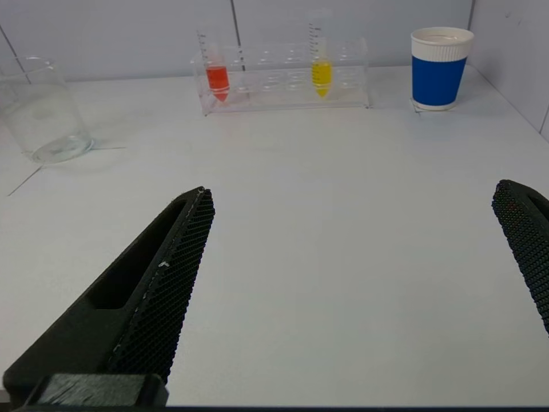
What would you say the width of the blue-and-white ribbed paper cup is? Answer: 6.2 centimetres
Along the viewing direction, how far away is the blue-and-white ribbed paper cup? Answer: 43.9 centimetres
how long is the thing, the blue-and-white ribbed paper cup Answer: 10.8 centimetres
